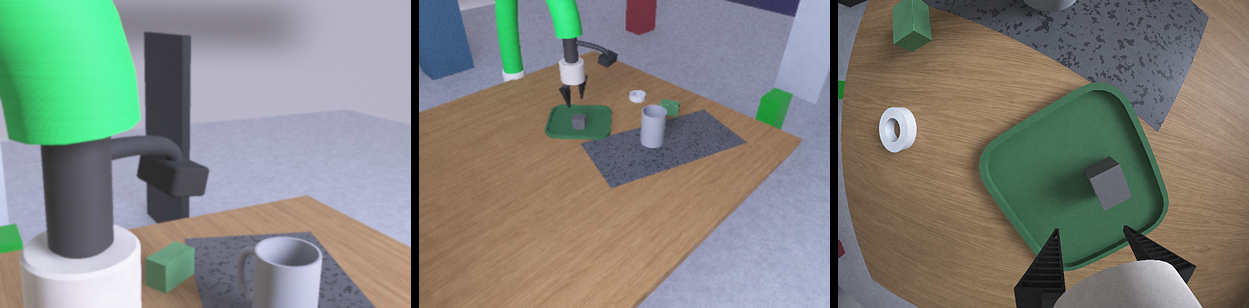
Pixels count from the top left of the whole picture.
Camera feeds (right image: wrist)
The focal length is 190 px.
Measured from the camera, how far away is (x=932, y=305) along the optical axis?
30.0 centimetres

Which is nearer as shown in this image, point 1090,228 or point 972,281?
point 1090,228

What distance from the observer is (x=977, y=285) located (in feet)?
0.885

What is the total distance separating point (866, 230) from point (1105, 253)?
0.459 meters

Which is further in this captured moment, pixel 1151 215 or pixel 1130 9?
pixel 1151 215

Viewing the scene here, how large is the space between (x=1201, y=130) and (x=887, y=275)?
67.5 cm

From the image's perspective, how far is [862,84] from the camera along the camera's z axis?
0.209 m

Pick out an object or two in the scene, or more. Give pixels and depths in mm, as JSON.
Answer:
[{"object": "tray", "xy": [1058, 180], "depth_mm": 221}, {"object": "block", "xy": [1108, 182], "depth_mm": 181}]

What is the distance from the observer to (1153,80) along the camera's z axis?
19.5cm

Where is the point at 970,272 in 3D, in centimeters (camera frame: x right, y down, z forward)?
(-11.9, 19.3, 26.3)

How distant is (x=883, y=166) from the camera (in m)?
0.234

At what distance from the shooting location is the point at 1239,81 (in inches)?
7.17

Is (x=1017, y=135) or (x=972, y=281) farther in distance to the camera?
(x=972, y=281)

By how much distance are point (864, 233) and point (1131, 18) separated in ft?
1.989

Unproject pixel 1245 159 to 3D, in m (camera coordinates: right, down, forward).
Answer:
(0.350, 0.009, 0.206)

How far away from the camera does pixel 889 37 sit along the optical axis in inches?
7.61

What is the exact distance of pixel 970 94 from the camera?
0.686ft

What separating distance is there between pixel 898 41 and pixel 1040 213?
0.906 feet
